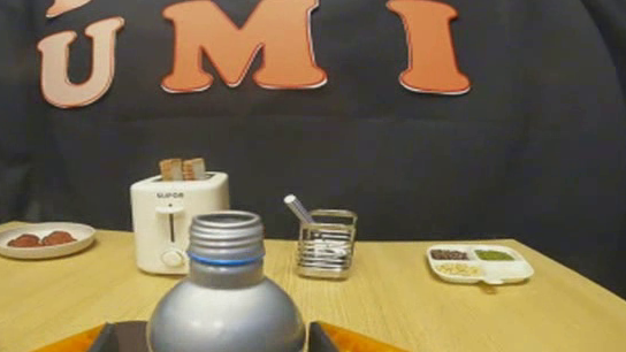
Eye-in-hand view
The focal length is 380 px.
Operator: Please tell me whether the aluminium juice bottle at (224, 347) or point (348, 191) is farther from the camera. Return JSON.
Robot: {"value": "point (348, 191)"}
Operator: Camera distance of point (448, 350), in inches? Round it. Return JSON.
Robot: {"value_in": 12}
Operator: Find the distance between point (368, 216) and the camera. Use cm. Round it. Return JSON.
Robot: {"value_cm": 85}
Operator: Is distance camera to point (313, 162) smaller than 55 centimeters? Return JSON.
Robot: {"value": false}
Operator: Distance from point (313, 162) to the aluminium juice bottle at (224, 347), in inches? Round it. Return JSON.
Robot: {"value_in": 28}
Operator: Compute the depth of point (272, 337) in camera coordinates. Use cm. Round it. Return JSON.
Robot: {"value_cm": 14}
